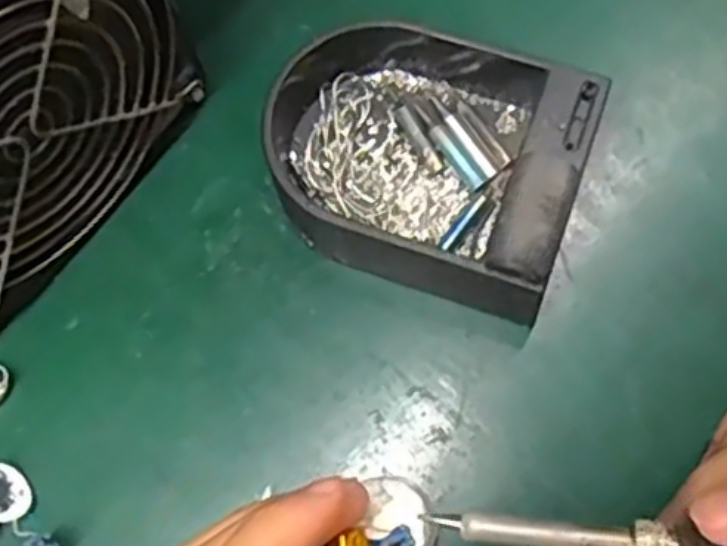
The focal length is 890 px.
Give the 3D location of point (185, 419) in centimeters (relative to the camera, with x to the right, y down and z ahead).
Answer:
(-5.5, 4.6, 27.9)

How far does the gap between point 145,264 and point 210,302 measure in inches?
1.03

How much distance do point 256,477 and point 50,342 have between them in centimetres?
8.2

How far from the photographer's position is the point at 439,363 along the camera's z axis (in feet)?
0.917

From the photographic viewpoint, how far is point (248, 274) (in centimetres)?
29.2

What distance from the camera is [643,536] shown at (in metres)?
0.217

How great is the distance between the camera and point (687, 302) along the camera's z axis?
11.12 inches

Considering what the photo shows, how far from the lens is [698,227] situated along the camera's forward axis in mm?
289

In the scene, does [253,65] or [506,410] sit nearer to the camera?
[506,410]

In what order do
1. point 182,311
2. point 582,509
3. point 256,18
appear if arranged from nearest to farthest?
point 582,509 → point 182,311 → point 256,18

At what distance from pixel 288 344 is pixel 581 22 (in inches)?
6.06

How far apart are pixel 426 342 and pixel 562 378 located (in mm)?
44

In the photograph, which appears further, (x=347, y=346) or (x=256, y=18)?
(x=256, y=18)

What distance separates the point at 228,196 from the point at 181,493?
98mm

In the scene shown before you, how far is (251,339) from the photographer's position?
0.285 meters

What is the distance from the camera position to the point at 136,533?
269mm

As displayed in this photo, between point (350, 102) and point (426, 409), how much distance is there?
0.346 ft

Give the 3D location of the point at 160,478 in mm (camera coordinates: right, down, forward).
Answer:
(-62, 63, 274)

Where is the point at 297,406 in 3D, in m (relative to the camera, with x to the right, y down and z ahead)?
(-0.020, 0.041, 0.277)

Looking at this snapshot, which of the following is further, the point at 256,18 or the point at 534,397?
the point at 256,18

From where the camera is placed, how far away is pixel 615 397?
275mm

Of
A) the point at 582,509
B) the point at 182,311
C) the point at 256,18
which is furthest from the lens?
the point at 256,18

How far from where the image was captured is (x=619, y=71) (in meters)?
0.305
